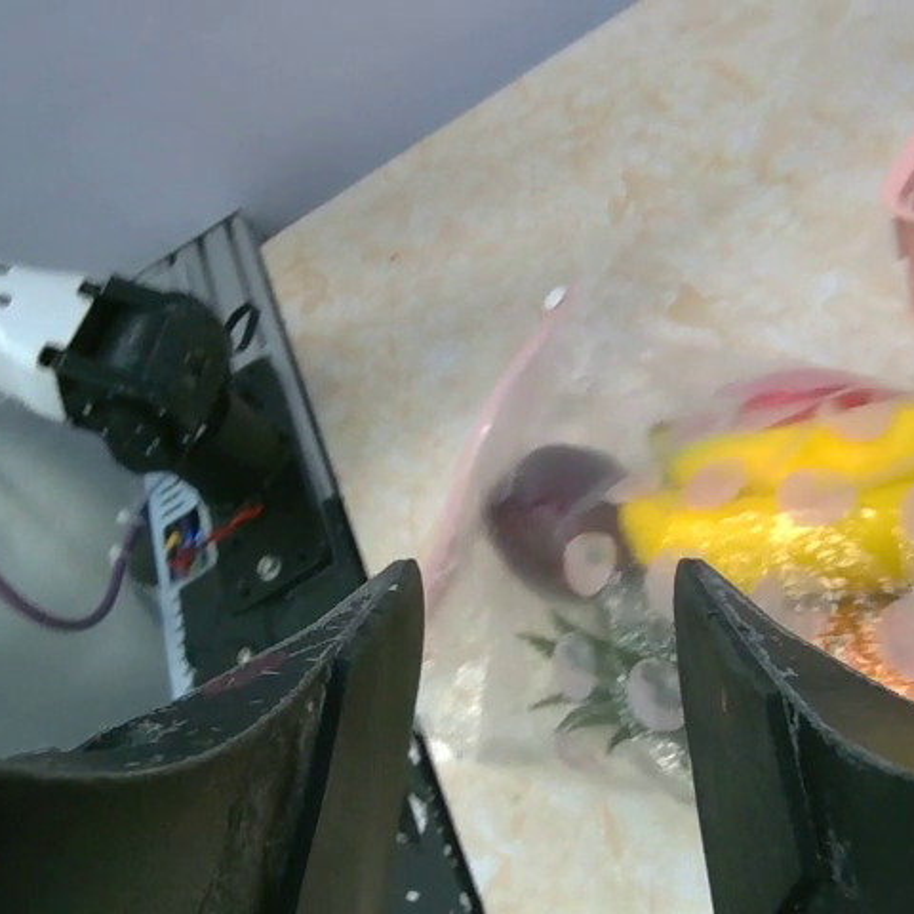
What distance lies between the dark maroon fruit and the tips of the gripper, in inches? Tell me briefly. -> 8.2 in, roughly.
